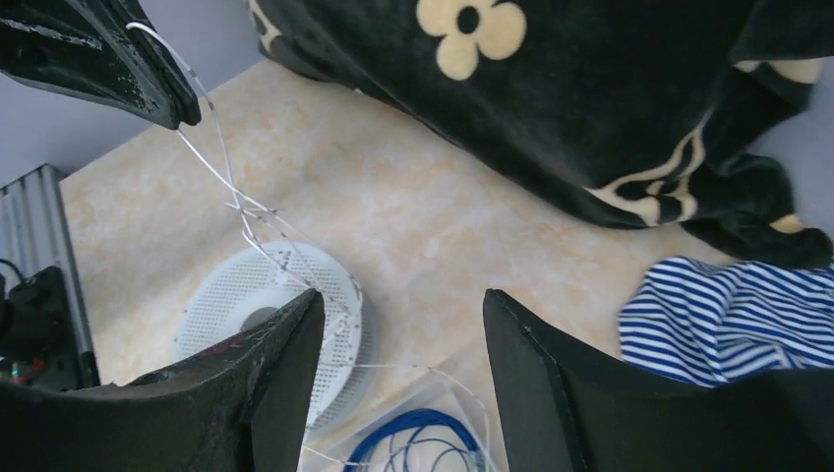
If the pale perforated spool at 247,285 were shoved to the right across the picture, would it head toward the edge or the middle?
The middle
If the image centre were the origin and the x-axis pointed right, would the striped cloth at 719,324's x value be positive or negative?
Positive
With the camera turning rightward, would whatever is at the centre of the current view leave the shot earlier or later than the striped cloth at 719,324?
Earlier
